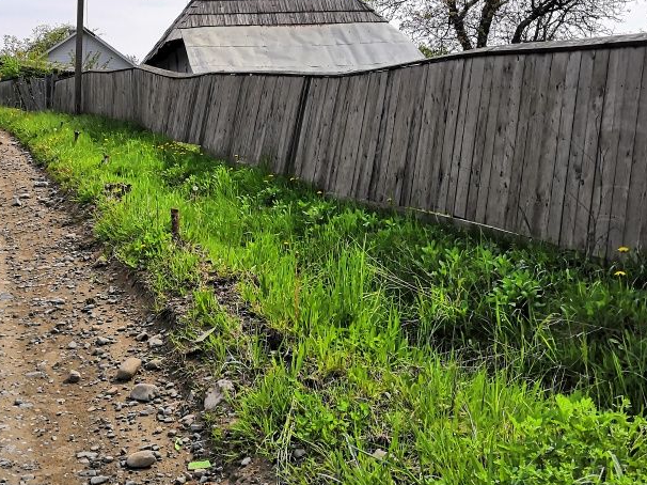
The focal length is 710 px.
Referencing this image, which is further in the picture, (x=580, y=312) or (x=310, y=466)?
(x=580, y=312)

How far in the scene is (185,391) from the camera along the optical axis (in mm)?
4024

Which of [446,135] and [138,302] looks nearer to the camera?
[138,302]

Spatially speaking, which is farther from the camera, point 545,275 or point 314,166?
point 314,166

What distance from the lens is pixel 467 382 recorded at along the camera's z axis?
3496 millimetres

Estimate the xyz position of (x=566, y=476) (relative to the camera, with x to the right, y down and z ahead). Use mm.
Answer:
(780, 764, 2475)

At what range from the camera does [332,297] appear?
4494 millimetres

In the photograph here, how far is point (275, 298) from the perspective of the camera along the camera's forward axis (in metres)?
4.52

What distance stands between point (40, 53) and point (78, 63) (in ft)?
91.7

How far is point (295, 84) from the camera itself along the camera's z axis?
8866 millimetres

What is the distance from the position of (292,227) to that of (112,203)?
2.11m

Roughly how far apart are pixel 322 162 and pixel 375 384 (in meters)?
4.85

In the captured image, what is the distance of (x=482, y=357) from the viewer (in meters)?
4.11

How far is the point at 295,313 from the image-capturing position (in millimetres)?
4327

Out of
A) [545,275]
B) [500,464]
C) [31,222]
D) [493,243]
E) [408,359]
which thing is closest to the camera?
[500,464]

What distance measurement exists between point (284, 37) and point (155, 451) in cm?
1715

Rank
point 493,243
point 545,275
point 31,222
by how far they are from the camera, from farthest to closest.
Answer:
point 31,222, point 493,243, point 545,275

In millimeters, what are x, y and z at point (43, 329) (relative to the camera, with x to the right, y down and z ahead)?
(-2013, 628, 4901)

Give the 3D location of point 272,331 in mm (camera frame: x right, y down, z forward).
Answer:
(-308, 526, 4209)

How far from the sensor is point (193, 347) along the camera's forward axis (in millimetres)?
4325

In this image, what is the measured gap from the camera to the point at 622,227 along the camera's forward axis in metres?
4.96

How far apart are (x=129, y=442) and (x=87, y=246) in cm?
357

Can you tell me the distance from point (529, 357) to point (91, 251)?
165 inches
